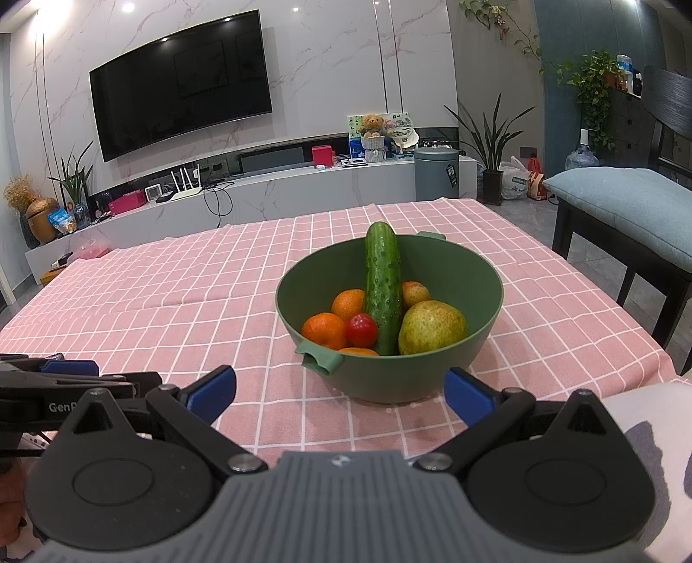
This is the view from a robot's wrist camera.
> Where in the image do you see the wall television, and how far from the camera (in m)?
<181, 82>, 1.457 m
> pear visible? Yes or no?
Yes.
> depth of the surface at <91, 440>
0.050 m.
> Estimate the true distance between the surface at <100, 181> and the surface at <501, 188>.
2.809 m.
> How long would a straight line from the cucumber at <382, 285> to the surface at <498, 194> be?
1.978 m.
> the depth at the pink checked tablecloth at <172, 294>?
0.458 m.
